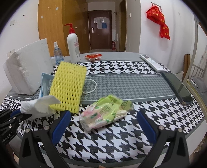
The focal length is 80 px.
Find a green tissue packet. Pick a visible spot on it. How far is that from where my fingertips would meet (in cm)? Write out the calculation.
Where the fingertips would meet: pixel (104, 109), depth ~ 12.9 cm
Green tissue packet: pixel (104, 113), depth ~ 11.7 cm
Forward = object depth - fingertip depth = 11.7 - 12.9 = -1.2 cm
Right of the fingertips ~ 0.1 cm
Down from the fingertips ~ 0.3 cm
Straight-line distance = sqrt(forward**2 + right**2 + down**2) = sqrt((-1.2)**2 + 0.1**2 + 0.3**2) = 1.2 cm
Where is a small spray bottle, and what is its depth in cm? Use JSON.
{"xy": [58, 54], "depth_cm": 34.0}
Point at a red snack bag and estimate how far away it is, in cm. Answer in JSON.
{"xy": [93, 56], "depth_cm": 34.0}
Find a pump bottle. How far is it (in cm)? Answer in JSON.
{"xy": [73, 47], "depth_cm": 29.9}
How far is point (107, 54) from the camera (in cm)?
43.6
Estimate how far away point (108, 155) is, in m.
0.09
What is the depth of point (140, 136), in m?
0.11
